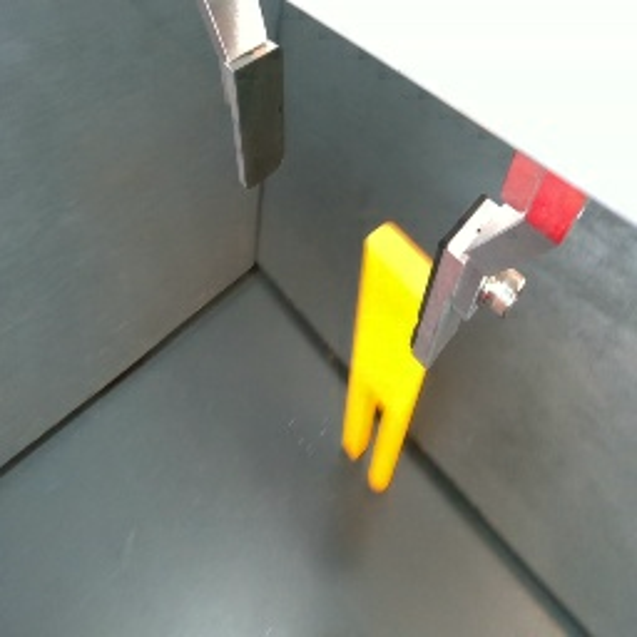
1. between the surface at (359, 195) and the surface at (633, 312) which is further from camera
The surface at (359, 195)
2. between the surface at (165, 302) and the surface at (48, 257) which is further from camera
The surface at (165, 302)
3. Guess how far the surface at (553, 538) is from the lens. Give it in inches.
9.1 in
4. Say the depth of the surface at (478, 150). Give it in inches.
10.5 in
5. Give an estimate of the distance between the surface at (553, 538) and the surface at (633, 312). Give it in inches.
4.3 in
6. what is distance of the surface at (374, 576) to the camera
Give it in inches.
9.7 in
